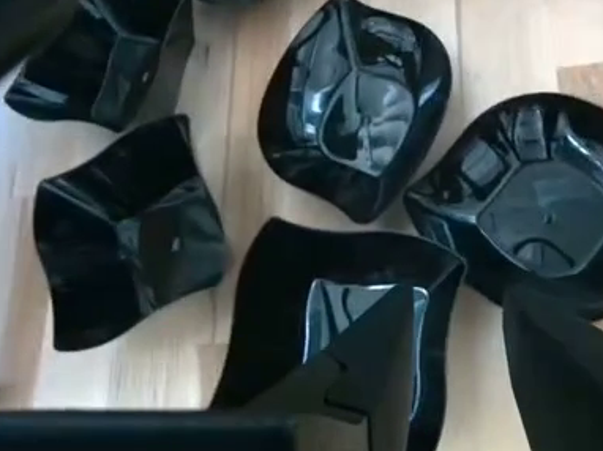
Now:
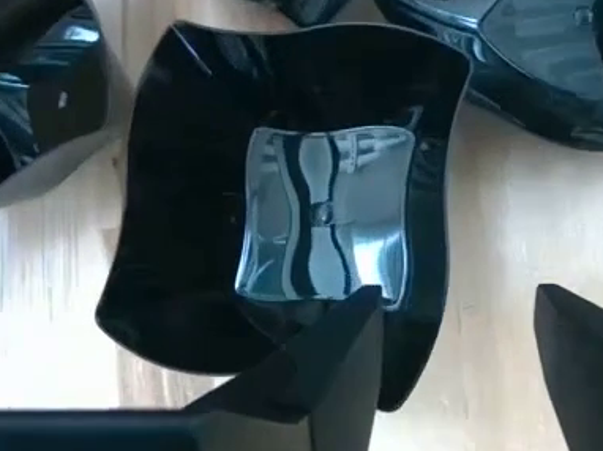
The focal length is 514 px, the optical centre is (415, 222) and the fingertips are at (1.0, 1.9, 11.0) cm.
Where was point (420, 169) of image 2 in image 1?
[430, 328]
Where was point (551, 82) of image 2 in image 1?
[526, 264]
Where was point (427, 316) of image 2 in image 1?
[430, 430]
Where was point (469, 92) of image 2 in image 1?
[467, 277]
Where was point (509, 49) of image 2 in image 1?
[497, 238]
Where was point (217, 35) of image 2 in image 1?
[299, 232]
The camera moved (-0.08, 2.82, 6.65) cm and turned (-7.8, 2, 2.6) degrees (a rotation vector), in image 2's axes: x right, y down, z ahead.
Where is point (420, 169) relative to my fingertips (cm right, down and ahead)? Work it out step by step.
Match in image 1: (430, 328)
Lens distortion: small
Without the rotation = (430, 328) rotated by (7.8, -2, -2.6) degrees = (415, 256)
Disparity in y = 256 - 169 = 87 px
Pixels from centre = 256 - 222 = 34 px
Depth = (focal length * move down - pixels from centre * move ahead) / disparity = (514 * 2.82 - 34 * 6.65) / 87 = (1449.48 - 226.1) / 87 = 1223.38 / 87 = 14.1 cm
Right of the camera = (x - centre x) * depth / focal length = (420 - 415) * 14.1 / 514 = 0.1 cm
Down from the camera = (y - centre y) * depth / focal length = (169 - 222) * 14.1 / 514 = -1.5 cm
Offset = (right, down, depth) - fingertips = (0.1, -1.5, 14.1) - (1.0, 1.9, 11.0) = (-0.9, -3.4, 3.1) cm
Is that point where the fingertips would close? no
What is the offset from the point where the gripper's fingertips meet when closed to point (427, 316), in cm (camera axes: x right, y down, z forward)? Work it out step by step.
Match in image 1: (430, 430)
Lens distortion: small, but there's too little parallax to triangulate reliably
Depth by eye ~ 13.2 cm
Right of the camera = (x - centre x) * depth / focal length = (427 - 415) * 13.2 / 514 = 0.3 cm
Down from the camera = (y - centre y) * depth / focal length = (316 - 222) * 13.2 / 514 = 2.4 cm
Offset = (right, down, depth) - fingertips = (0.3, 2.4, 13.2) - (1.0, 1.9, 11.0) = (-0.7, 0.5, 2.2) cm
Is that point where the fingertips would close? no
